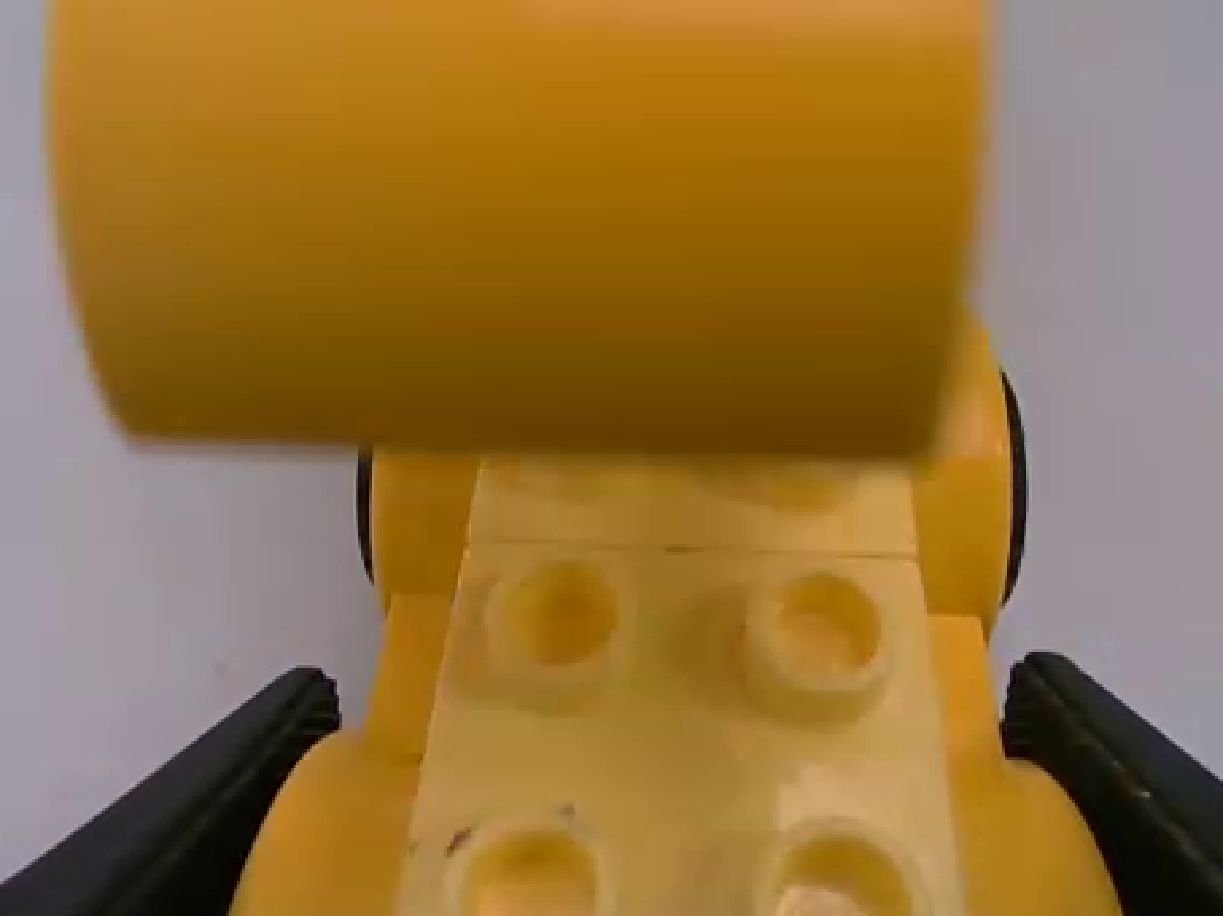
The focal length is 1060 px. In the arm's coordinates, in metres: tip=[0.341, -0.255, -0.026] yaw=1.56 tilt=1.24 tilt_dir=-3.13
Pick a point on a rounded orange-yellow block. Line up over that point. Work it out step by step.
Rounded orange-yellow block: at (521, 168)
Where the gripper would land: (672, 720)
Offset right in the image ~ 0.000 m
Offset up in the image ~ -0.012 m (measured parallel to the ground, though from here the point appears above the landing spot)
Image right, in the arm's axes = (cos(yaw), sin(yaw)) = (cos(1.56), sin(1.56)) = (0.011, 1.000)
Image up, in the arm's axes = (-sin(yaw), cos(yaw)) = (-1.000, 0.011)
Move = offset right * image right + offset up * image up = 0.000 * (0.011, 1.000) + (-0.012) * (-1.000, 0.011) = (0.012, 0.000) m
New position = tip + move = (0.341, -0.255) + (0.012, 0.000) = (0.353, -0.255) m
Length of the move = sqrt(0.012**2 + 0.000**2) = 0.012 m
Already lined up (within 0.02 m)? 0.012 < 0.02, so yes
